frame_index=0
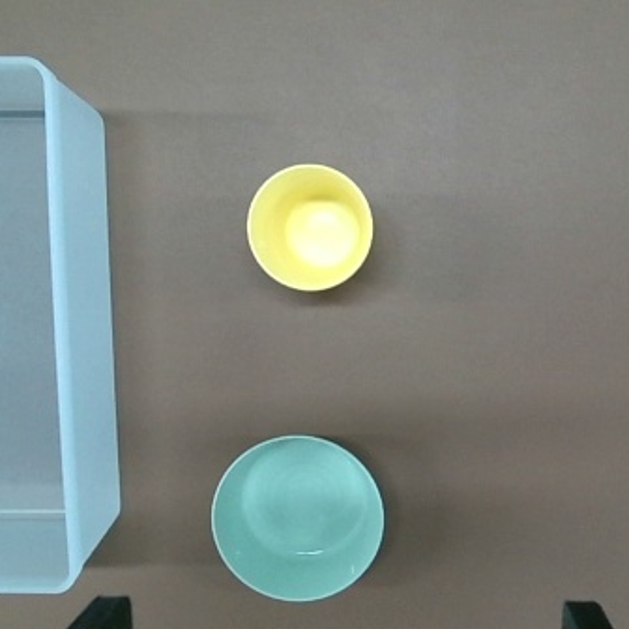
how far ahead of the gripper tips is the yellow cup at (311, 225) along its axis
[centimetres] 38 cm.
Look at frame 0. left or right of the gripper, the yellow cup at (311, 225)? Left.
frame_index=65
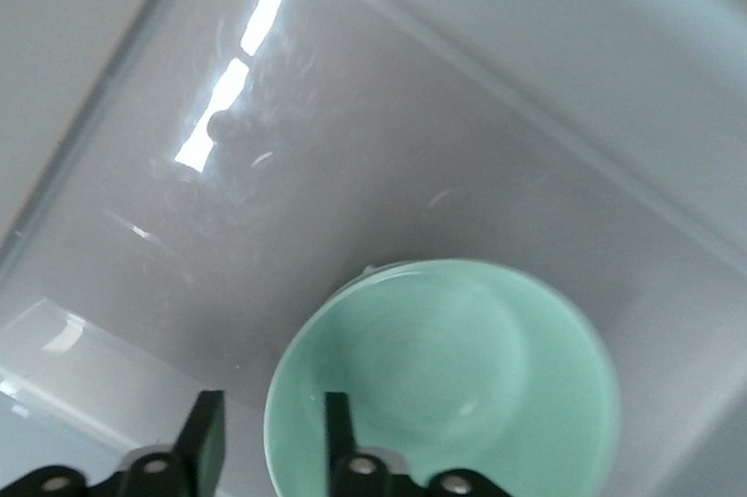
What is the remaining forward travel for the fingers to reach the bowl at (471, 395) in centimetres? 6 cm.
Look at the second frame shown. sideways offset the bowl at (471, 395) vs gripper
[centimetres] 8 cm to the right.
